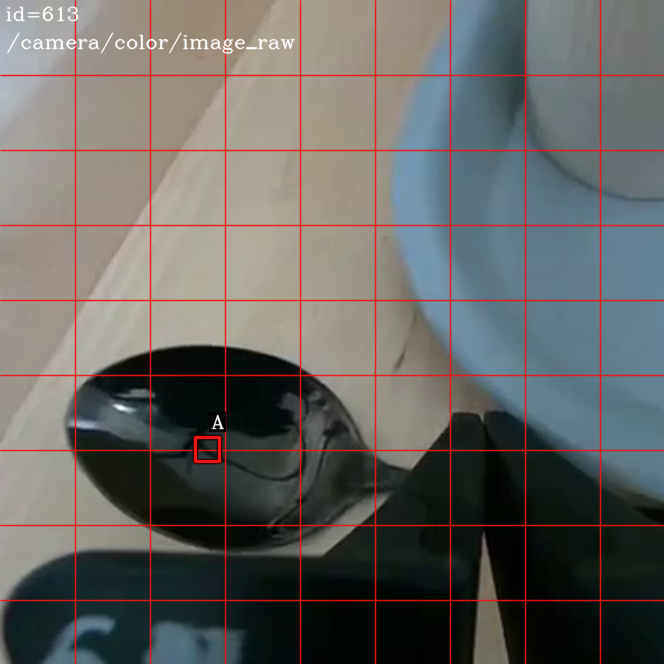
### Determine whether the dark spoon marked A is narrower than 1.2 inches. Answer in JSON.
{"estimate": false}

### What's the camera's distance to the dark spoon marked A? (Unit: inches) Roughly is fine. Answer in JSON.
{"estimate_in": 4}

